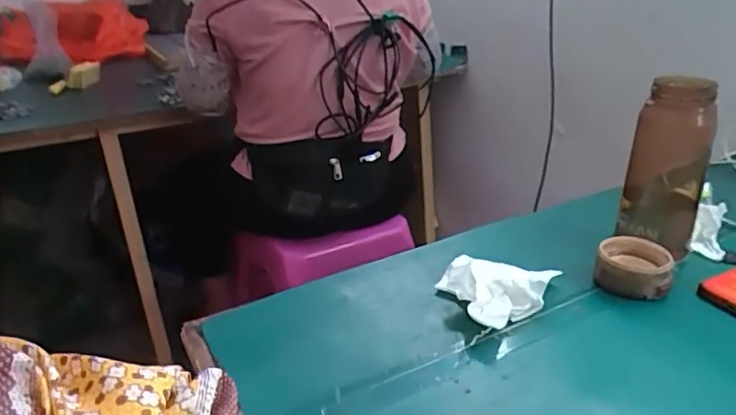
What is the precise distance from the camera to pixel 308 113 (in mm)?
942

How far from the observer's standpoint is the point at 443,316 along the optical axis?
21.41 inches

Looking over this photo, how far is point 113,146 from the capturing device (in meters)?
1.085

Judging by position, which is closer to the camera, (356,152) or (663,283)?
(663,283)

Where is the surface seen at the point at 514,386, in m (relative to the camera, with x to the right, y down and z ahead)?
(0.116, 0.142, 0.459)

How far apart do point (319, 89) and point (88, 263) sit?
46.73 inches

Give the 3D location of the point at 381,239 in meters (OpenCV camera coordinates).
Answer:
(0.026, 0.062, 1.131)

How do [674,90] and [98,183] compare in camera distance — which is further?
[98,183]

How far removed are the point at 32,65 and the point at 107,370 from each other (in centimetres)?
126.9

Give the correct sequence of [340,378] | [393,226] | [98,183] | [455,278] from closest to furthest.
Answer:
[340,378] < [455,278] < [393,226] < [98,183]

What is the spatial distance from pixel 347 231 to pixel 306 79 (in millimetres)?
339

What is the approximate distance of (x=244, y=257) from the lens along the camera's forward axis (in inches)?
47.95

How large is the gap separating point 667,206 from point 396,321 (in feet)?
1.096

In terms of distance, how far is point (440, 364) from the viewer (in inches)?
18.73

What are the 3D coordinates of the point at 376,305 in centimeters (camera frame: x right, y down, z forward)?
(0.8, 9.2, 54.6)

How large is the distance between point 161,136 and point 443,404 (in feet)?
2.677

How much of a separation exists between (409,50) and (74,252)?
126.5 centimetres

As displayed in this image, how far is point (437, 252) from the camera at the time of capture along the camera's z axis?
2.035 ft

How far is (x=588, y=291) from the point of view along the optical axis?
1.894 feet

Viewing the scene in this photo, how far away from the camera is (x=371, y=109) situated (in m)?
0.975

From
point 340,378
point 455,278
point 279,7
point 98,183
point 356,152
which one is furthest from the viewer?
point 98,183

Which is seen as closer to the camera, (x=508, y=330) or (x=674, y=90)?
(x=508, y=330)

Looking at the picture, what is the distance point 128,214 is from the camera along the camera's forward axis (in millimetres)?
1276
